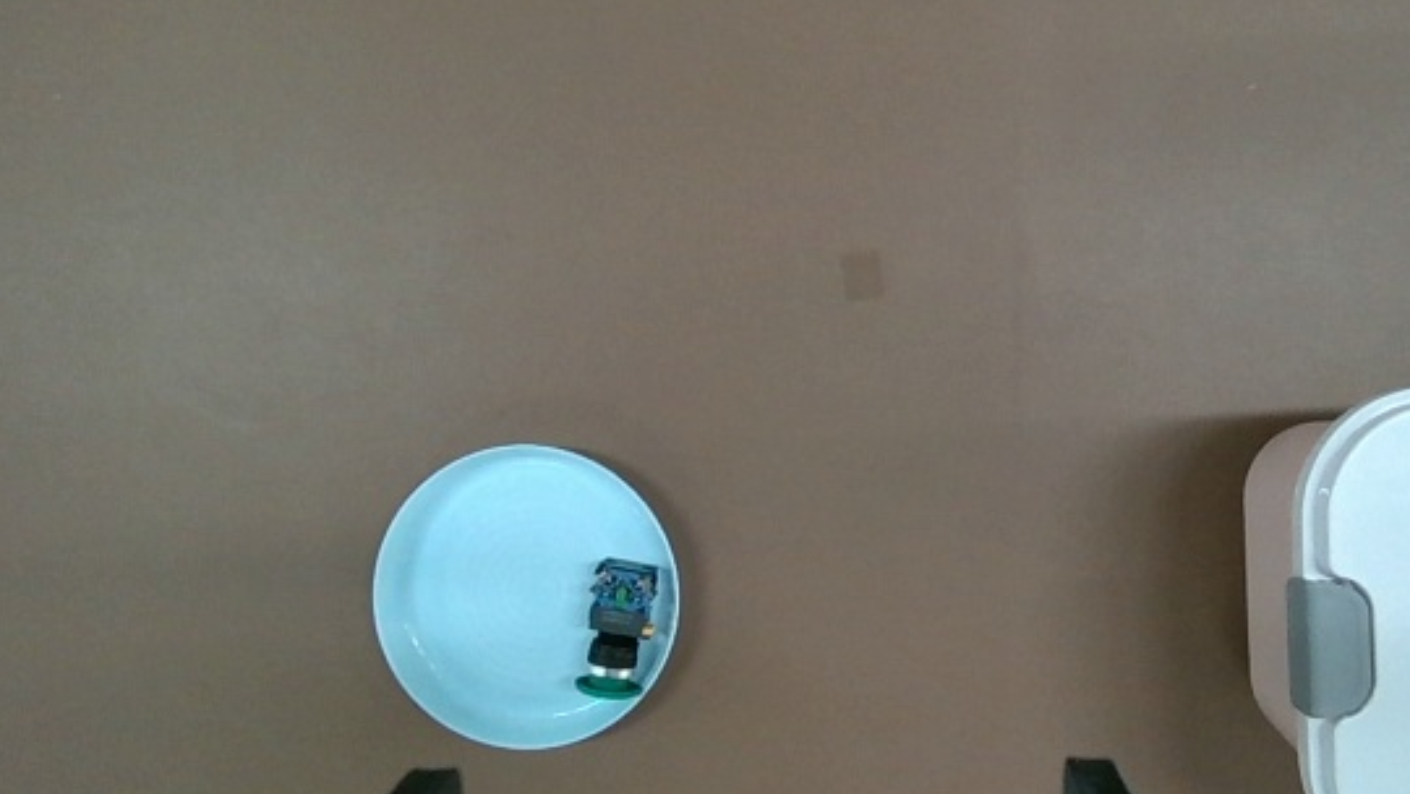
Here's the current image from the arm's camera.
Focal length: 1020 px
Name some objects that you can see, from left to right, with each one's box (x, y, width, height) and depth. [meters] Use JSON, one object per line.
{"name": "light blue plate", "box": [373, 447, 306, 303], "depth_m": 0.621}
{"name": "small toy figure", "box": [577, 559, 81, 141], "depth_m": 0.595}

